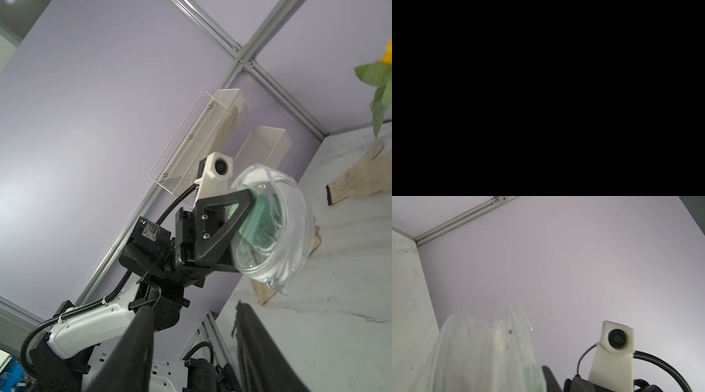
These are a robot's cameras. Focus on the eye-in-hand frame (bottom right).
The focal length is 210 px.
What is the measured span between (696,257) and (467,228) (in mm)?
810

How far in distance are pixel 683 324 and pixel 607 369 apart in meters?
0.616

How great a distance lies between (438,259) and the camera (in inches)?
30.18

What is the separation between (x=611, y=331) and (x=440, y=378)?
245 mm

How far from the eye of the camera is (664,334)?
791mm

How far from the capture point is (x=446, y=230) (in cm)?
75.9

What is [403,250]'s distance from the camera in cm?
60.5

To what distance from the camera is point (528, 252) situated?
30.87 inches

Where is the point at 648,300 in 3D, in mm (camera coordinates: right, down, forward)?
(317, 9, 794)

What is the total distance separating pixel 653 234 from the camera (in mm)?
802

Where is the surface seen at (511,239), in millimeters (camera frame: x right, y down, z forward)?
(-145, -199, 783)

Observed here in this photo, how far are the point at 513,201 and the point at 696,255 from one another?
0.649m

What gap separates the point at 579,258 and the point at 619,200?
25.2 cm

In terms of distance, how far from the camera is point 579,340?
30.75 inches

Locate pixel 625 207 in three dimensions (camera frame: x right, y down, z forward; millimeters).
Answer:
(272, -300, 803)

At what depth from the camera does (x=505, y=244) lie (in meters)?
0.781

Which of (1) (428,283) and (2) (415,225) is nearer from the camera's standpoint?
(2) (415,225)

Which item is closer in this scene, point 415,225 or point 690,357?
point 415,225

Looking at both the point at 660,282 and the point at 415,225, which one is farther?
the point at 660,282

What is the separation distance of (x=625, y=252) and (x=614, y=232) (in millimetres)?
76

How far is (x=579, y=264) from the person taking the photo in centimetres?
79.0
